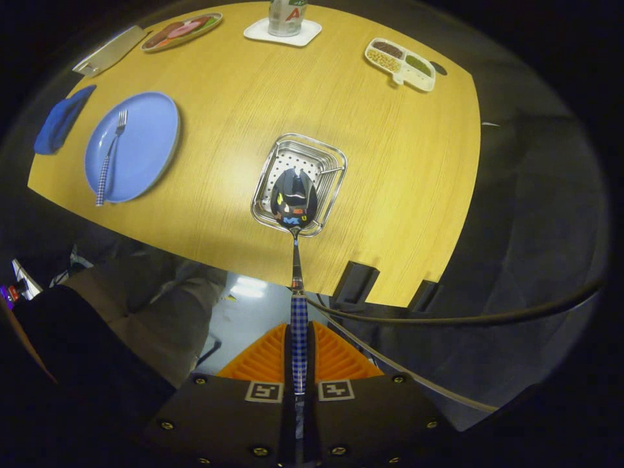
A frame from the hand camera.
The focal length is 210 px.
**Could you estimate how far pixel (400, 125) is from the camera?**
About 29.3 cm.

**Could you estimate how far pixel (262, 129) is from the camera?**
About 27.3 cm.

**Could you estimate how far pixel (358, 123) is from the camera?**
About 28.6 cm.

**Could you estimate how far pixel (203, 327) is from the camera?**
About 40.7 cm.

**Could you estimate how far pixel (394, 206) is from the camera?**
About 33.4 cm.

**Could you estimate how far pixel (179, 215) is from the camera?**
About 28.5 cm.

